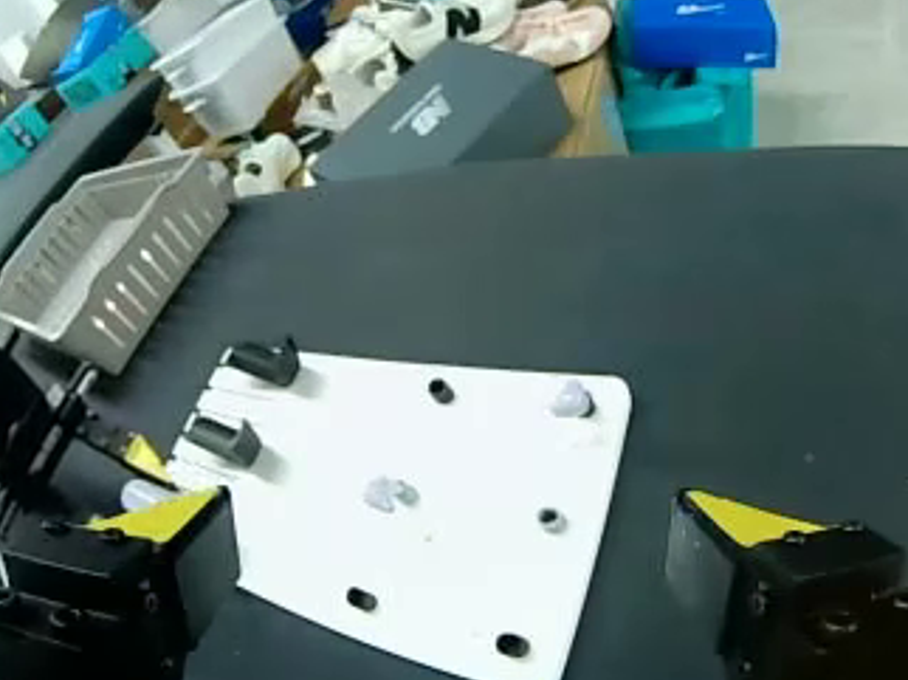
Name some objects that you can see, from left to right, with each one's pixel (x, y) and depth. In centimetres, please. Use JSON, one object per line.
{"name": "teal plastic crate", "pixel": [114, 69], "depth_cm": 195.9}
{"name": "dark gray shoebox", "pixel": [461, 102], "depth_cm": 80.1}
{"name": "teal plastic crate", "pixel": [714, 111], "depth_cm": 108.6}

